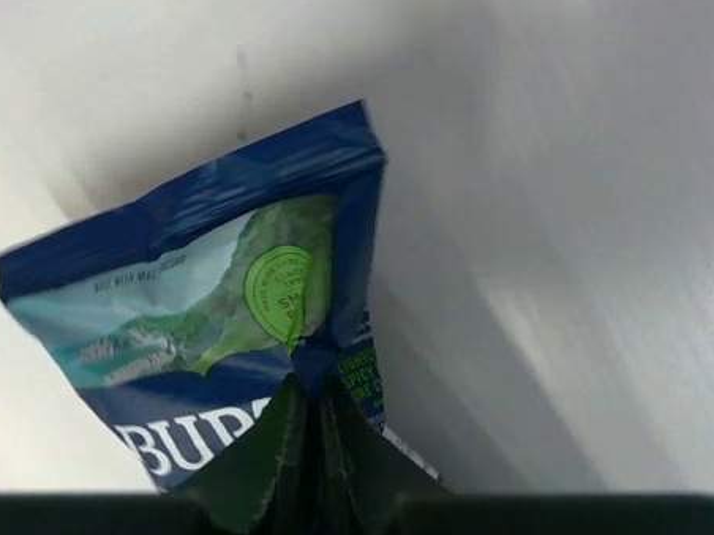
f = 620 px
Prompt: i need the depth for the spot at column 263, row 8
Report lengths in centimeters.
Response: 15.4

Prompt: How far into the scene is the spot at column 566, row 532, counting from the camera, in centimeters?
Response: 3.2

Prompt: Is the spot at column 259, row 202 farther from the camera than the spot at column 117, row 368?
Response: No.

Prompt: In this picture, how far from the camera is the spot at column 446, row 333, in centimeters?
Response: 17.0

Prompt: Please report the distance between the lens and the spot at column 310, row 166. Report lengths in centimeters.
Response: 13.6

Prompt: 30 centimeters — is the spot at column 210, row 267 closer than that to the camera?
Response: Yes.

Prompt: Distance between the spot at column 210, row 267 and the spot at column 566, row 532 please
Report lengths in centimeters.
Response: 12.5

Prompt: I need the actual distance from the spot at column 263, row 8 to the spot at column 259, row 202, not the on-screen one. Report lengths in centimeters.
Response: 5.1

